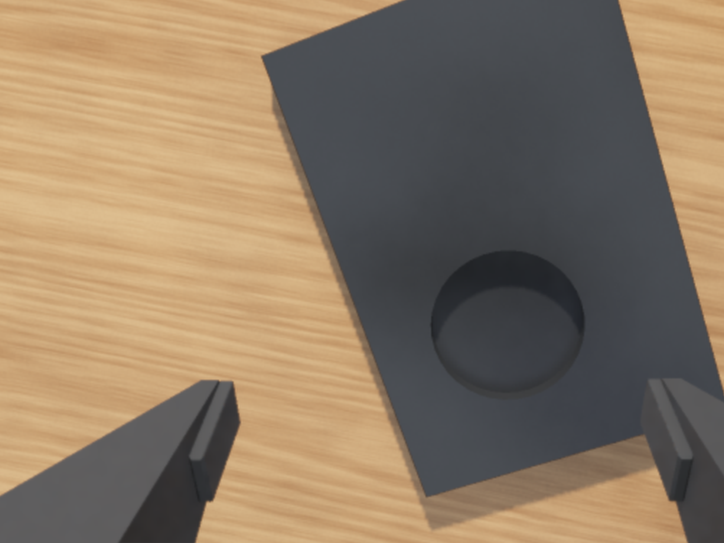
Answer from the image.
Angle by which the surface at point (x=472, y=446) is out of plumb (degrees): 90
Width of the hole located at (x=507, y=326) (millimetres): 45
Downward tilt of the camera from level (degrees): 77
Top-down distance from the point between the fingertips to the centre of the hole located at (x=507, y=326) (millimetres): 17
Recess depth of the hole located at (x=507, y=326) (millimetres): 7
